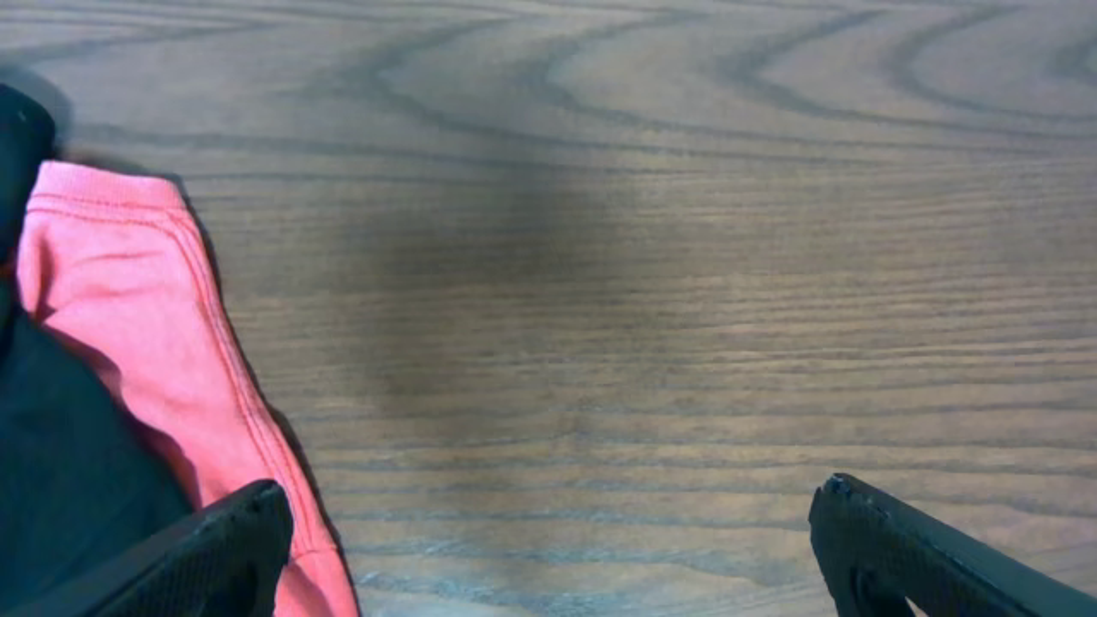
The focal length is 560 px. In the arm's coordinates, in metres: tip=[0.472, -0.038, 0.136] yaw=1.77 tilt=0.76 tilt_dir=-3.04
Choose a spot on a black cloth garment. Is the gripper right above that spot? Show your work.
Black cloth garment: at (93, 496)
Where the gripper would land: (516, 492)
Error right in the picture ≈ -0.154 m
Error up in the picture ≈ -0.004 m
Picture right, in the arm's axes = (cos(yaw), sin(yaw)) = (cos(1.77), sin(1.77)) = (-0.198, 0.980)
Picture up, in the arm's axes = (-sin(yaw), cos(yaw)) = (-0.980, -0.198)
Move = error right × picture right + error up × picture up = -0.154 × (-0.198, 0.980) + (-0.004) × (-0.980, -0.198) = (0.034, -0.150) m
Goal = tip + move = (0.472, -0.038) + (0.034, -0.150) = (0.506, -0.188) m
Distance to move = √(0.034² + (-0.150)²) = 0.154 m
Lined up (within 0.02 m)? 0.154 ≥ 0.02, so no
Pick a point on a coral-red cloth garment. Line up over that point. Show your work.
Coral-red cloth garment: at (115, 275)
Where the gripper would land: (516, 492)
Error right in the picture ≈ -0.170 m
Error up in the picture ≈ 0.083 m
Picture right, in the arm's axes = (cos(yaw), sin(yaw)) = (cos(1.77), sin(1.77)) = (-0.198, 0.980)
Picture up, in the arm's axes = (-sin(yaw), cos(yaw)) = (-0.980, -0.198)
Move = error right × picture right + error up × picture up = -0.170 × (-0.198, 0.980) + 0.083 × (-0.980, -0.198) = (-0.048, -0.183) m
Goal = tip + move = (0.472, -0.038) + (-0.048, -0.183) = (0.424, -0.221) m
Distance to move = √((-0.048)² + (-0.183)²) = 0.189 m
Lined up already (within 0.02 m)? 0.189 ≥ 0.02, so no
